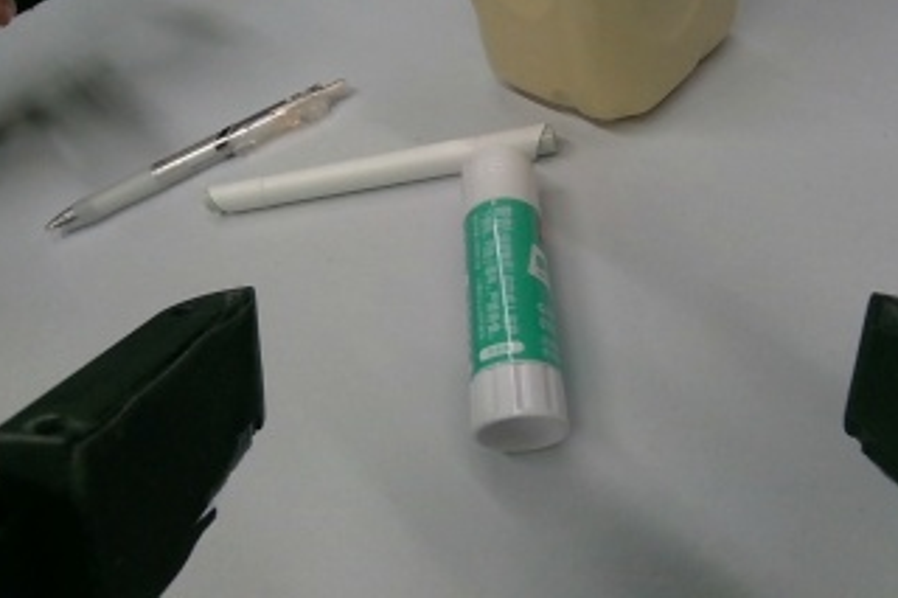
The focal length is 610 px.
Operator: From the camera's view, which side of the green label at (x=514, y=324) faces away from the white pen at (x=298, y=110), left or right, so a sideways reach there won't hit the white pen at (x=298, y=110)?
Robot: Right
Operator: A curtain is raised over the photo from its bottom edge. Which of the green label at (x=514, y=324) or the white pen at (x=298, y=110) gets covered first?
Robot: The green label
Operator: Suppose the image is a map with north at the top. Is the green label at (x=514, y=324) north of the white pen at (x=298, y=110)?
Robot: No
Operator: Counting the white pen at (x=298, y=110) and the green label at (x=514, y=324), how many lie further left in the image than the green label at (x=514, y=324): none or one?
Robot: One
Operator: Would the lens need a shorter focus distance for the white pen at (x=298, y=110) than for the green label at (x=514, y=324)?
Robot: No
